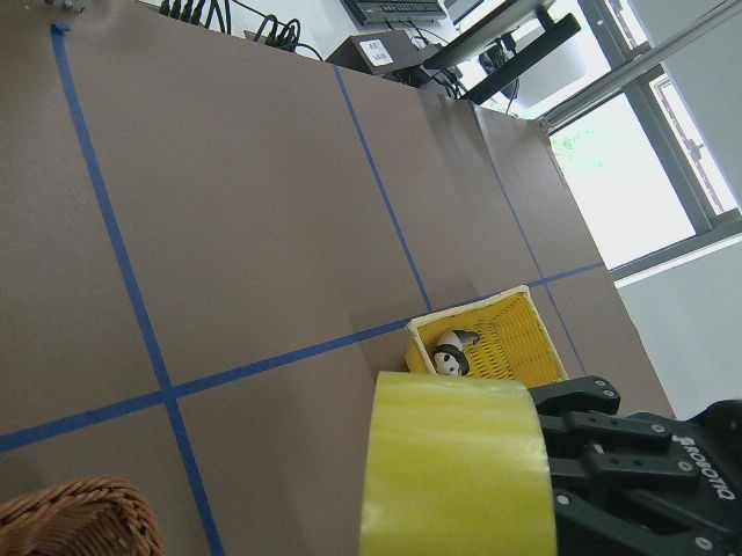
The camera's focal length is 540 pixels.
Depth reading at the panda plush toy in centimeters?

66.0 cm, roughly.

